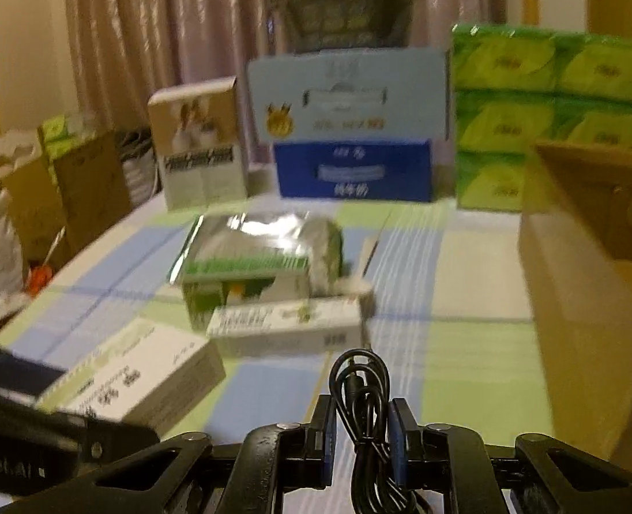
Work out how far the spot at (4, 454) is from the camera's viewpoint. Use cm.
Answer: Around 9.7 centimeters.
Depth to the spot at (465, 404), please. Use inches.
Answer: Its depth is about 10.4 inches.
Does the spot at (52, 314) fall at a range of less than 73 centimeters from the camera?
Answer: yes
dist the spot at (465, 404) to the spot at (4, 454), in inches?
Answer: roughly 10.3 inches
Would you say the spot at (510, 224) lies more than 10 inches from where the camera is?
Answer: yes
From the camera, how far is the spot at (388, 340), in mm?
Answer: It's 336 millimeters away.
